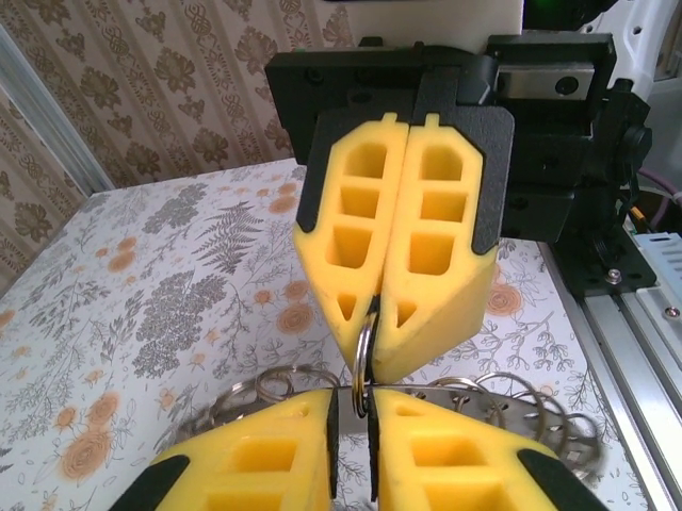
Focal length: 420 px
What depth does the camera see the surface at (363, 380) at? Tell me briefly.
The camera is 9.3cm from the surface at (363, 380).

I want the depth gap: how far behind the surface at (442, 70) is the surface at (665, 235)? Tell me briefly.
by 29.2cm

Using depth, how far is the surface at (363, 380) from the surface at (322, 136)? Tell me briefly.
It's about 6.6cm.

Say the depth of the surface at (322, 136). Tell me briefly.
Estimated at 11.5cm.

